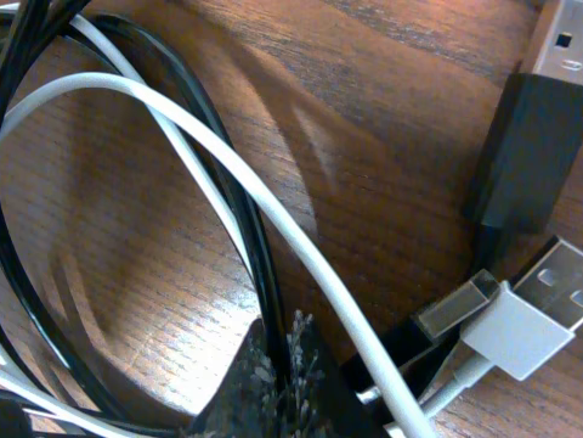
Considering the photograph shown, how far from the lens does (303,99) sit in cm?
8.6

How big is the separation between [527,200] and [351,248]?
36mm

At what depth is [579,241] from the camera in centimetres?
7.9

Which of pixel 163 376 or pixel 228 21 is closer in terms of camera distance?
pixel 228 21

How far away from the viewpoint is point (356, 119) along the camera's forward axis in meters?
0.085

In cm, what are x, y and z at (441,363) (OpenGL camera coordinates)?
(3.1, -3.0, -8.3)

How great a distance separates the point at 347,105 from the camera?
84 millimetres

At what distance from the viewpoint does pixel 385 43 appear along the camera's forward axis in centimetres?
8.1

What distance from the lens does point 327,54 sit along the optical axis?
84mm

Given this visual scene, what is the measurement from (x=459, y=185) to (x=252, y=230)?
44 millimetres

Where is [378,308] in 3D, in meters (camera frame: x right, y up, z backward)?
(0.020, -0.020, -0.090)

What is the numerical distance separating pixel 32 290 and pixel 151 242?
0.038 meters

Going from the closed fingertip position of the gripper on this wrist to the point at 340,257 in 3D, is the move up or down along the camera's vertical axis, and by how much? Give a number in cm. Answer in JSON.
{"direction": "up", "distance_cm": 2.6}

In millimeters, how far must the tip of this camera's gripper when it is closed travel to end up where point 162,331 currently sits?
34

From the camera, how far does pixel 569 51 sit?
0.232 ft

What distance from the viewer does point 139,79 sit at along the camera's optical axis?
3.49 inches

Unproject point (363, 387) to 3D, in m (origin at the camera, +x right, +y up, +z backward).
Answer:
(0.015, -0.035, -0.083)

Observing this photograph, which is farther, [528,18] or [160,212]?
[160,212]

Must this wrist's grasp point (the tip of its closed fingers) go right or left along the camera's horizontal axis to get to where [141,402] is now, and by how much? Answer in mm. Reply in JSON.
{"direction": "left", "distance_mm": 40}

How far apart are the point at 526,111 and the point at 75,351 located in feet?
0.423

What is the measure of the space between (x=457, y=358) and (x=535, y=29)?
68 mm

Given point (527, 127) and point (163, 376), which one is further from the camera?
point (163, 376)

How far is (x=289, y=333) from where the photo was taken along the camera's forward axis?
89 mm

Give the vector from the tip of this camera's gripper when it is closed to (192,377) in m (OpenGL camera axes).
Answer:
(-0.023, -0.009, -0.011)
